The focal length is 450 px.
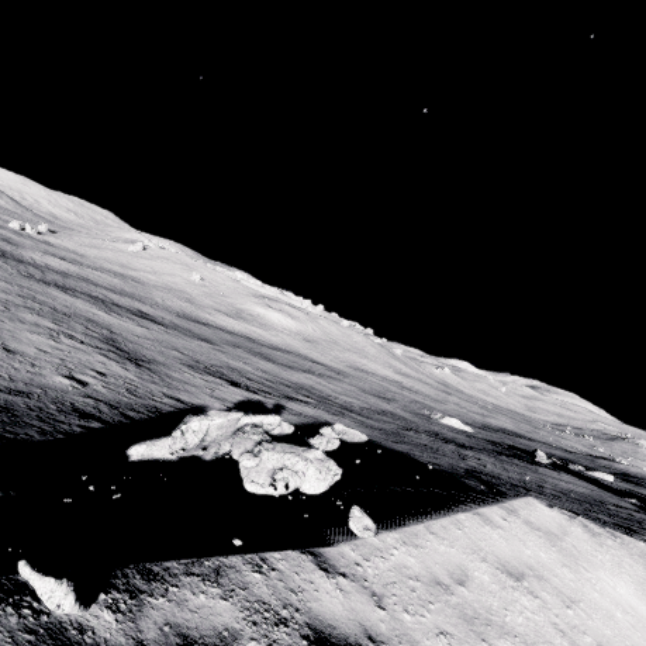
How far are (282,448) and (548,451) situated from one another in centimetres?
7571

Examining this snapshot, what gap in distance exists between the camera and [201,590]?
3699 millimetres

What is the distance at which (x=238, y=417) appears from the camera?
785 centimetres

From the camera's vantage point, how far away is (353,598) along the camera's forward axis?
15.6 feet

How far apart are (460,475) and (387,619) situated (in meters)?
28.0

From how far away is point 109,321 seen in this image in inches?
1706

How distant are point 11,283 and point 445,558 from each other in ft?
162

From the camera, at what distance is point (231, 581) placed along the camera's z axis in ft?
13.0

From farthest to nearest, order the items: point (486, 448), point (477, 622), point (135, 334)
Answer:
1. point (486, 448)
2. point (135, 334)
3. point (477, 622)

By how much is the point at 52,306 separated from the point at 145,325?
10833mm

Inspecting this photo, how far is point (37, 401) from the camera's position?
18.1 m

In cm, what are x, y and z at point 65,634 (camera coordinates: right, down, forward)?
(-166, 201, 275)

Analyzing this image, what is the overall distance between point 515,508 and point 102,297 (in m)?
58.8

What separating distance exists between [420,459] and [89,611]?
1224 inches

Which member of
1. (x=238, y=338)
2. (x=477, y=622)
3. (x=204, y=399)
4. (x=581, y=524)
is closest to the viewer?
(x=477, y=622)

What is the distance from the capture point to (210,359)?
147 ft

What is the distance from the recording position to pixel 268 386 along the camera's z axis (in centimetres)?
4317

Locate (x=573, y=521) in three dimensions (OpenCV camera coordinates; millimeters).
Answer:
(5039, 4068, 9690)

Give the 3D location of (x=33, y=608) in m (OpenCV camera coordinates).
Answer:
(-1.89, 1.87, 2.77)

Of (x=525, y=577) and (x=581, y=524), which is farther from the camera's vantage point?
(x=581, y=524)

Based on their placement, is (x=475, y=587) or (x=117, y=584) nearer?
(x=117, y=584)

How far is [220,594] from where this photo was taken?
12.4 ft

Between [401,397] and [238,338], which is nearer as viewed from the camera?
[238,338]
